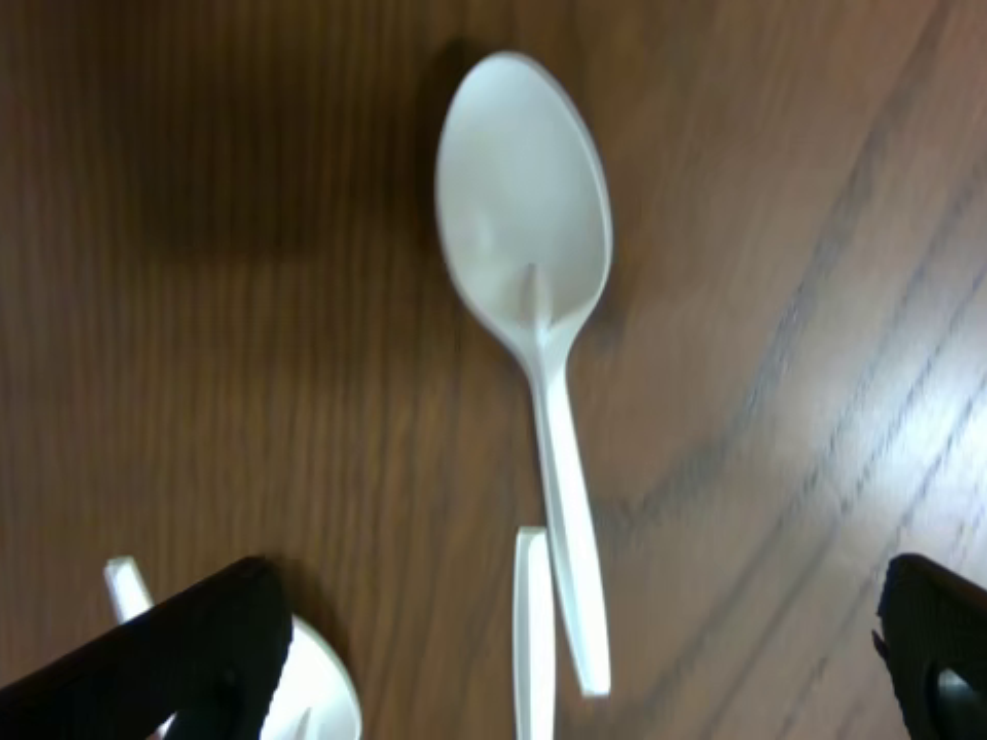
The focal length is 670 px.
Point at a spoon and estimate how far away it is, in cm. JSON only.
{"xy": [521, 181], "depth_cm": 14.9}
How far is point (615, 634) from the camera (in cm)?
18.4
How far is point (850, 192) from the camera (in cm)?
14.9
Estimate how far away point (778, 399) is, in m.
0.16
